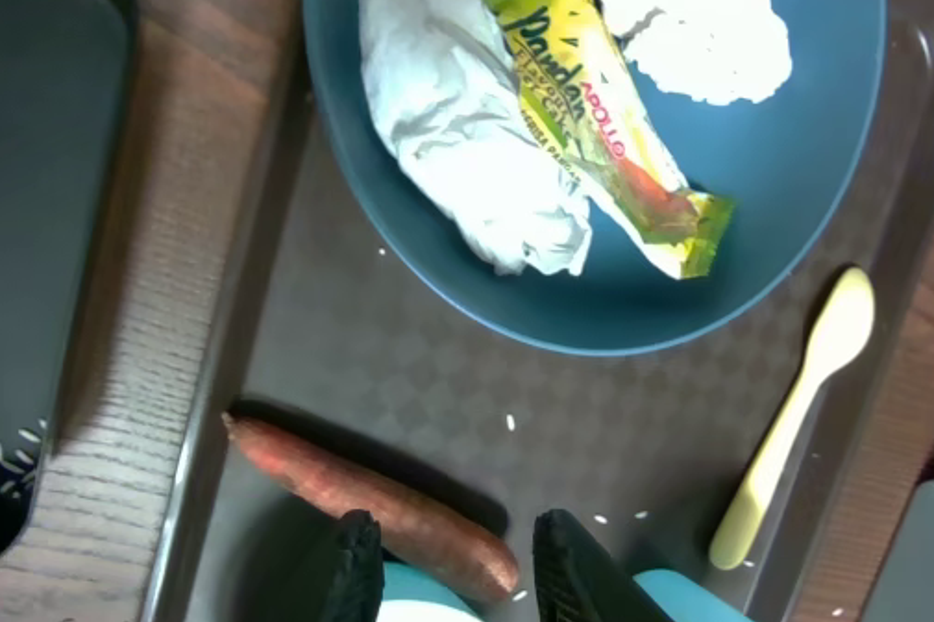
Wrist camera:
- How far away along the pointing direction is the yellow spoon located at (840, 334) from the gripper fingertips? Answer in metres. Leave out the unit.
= 0.186
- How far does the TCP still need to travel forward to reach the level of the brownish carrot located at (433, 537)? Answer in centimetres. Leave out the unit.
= 9.8
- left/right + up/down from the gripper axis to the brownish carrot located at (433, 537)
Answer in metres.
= left: 0.006, down: 0.099
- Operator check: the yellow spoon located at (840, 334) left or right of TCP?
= right
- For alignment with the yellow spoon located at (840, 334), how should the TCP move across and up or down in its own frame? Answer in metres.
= right: 0.187, down: 0.056
